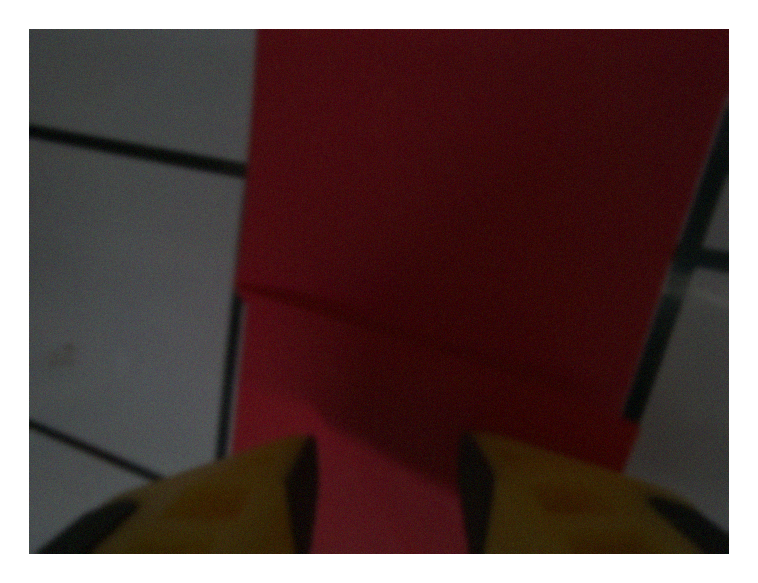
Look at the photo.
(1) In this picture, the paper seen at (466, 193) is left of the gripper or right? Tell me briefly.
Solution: Hmm, right.
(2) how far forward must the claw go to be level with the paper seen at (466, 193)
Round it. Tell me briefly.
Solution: About 3cm, forward only.
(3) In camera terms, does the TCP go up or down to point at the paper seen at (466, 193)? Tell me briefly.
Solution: Up, in the image.
